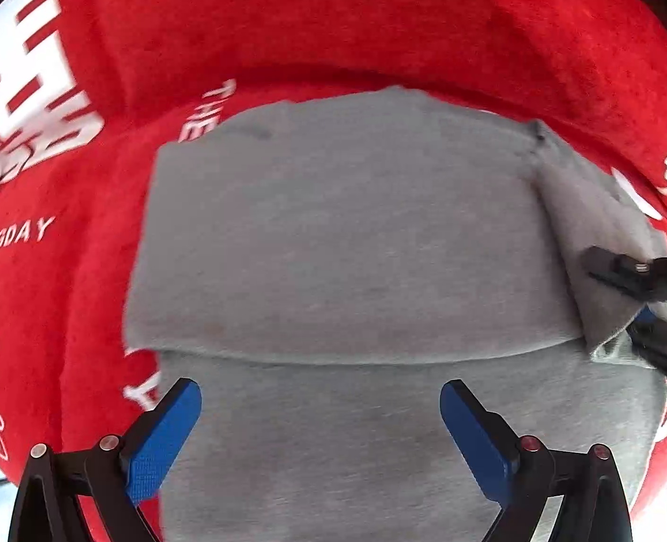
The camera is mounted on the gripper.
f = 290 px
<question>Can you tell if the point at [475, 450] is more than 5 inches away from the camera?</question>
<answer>No</answer>
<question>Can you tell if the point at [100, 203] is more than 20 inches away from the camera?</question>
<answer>No</answer>
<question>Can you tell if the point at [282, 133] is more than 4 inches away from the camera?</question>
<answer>Yes</answer>
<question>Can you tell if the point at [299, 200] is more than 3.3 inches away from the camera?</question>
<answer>Yes</answer>
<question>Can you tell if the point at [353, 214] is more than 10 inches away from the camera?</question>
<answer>No</answer>
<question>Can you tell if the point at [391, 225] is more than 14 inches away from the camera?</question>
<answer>No</answer>
